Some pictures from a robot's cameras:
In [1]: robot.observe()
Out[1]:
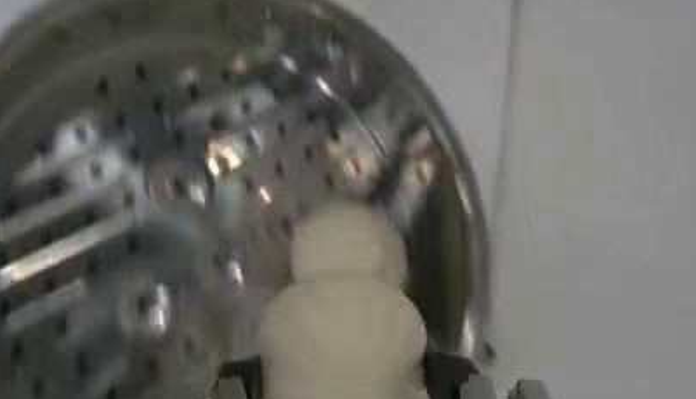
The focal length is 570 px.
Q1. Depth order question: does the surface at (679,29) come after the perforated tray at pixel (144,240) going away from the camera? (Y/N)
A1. Y

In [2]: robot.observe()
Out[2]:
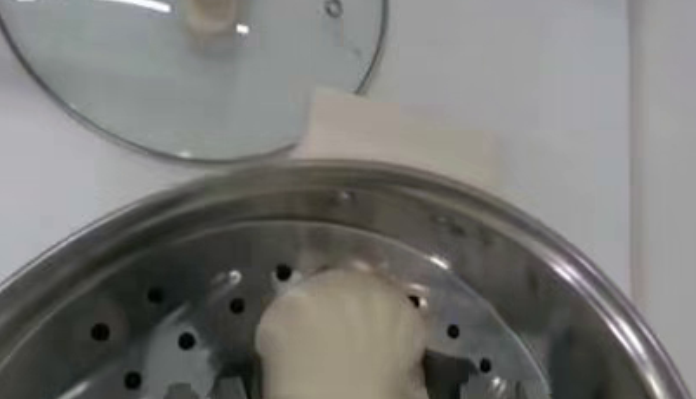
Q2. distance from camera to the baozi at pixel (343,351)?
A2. 22.8 cm

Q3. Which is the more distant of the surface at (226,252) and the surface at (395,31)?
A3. The surface at (395,31)

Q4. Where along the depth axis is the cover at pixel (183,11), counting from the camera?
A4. 41.1 cm

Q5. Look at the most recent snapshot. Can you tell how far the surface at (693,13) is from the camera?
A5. 53.9 cm

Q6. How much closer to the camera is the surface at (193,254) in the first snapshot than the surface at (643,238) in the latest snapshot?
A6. 17.6 cm

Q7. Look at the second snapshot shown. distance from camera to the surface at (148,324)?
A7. 22.1 cm

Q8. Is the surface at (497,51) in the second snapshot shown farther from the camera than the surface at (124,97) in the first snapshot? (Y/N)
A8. Y

